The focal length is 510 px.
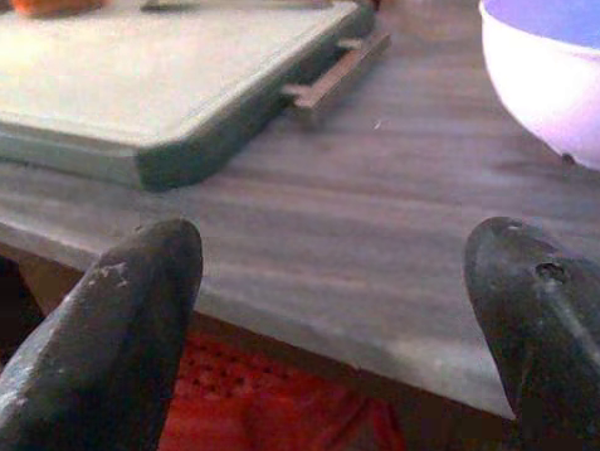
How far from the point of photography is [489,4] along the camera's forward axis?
236mm

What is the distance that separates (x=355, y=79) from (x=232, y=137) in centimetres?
10.7

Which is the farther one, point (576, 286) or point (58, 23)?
point (58, 23)

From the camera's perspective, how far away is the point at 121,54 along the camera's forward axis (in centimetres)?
37.3

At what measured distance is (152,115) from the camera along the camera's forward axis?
271 mm

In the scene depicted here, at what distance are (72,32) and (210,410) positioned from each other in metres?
0.35

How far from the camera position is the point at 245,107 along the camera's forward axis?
276mm

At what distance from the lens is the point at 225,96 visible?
28.4cm

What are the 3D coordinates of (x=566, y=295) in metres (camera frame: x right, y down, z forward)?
(0.036, 0.009, 0.069)

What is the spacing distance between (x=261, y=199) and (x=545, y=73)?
12.7 cm

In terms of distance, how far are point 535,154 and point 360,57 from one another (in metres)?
0.14

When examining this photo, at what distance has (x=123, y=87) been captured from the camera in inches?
12.26

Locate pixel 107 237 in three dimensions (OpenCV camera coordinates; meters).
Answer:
(-0.084, 0.005, 0.223)

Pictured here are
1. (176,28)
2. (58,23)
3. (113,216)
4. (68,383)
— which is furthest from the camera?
(58,23)

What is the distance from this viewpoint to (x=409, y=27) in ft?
1.35

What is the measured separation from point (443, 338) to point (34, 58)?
14.61 inches

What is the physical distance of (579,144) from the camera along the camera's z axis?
0.672 feet

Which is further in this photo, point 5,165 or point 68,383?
point 5,165

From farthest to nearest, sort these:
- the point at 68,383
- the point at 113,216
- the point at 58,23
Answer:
the point at 58,23 > the point at 113,216 > the point at 68,383

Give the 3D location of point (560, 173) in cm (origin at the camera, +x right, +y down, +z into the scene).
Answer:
(11.7, -2.4, 22.9)

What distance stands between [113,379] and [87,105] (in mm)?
266

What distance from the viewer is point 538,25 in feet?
0.82

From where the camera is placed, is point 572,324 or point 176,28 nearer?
point 572,324
